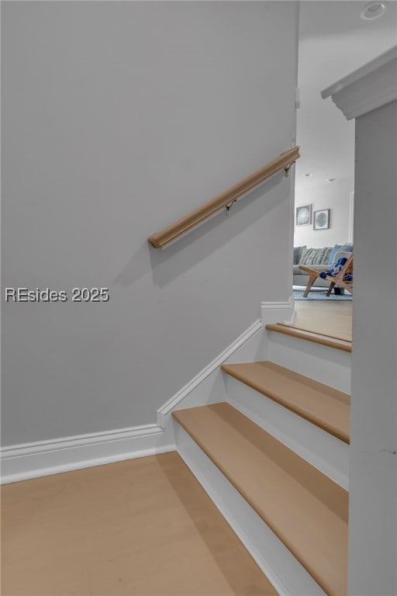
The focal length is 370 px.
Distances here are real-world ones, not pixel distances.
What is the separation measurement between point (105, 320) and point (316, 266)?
403cm

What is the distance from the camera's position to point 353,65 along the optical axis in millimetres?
3535

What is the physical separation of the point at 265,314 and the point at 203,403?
23.6 inches

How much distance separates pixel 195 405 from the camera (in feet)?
6.46

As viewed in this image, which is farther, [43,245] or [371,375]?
[43,245]

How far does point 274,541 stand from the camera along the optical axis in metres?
1.11

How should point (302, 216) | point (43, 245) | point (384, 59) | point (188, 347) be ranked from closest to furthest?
1. point (384, 59)
2. point (43, 245)
3. point (188, 347)
4. point (302, 216)

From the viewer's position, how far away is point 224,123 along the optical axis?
6.42ft

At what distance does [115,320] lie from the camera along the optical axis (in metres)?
1.78

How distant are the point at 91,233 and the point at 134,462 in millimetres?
1108

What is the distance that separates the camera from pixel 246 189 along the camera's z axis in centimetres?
191

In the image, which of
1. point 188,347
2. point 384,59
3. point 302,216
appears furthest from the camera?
point 302,216

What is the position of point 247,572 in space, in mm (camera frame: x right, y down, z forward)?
(153, 852, 1155)

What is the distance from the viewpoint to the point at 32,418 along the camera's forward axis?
65.2 inches

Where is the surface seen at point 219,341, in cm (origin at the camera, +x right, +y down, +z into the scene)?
(11, 23, 202)

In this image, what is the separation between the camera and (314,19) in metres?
2.73

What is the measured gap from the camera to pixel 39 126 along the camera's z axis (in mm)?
1599

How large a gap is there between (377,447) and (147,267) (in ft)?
4.52

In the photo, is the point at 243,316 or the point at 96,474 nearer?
the point at 96,474

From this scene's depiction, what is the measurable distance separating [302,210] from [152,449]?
8.20m

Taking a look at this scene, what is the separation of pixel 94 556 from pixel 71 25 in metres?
2.09

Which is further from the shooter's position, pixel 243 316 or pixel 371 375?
pixel 243 316

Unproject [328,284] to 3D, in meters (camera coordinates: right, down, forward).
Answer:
(1.87, -0.20, 5.36)
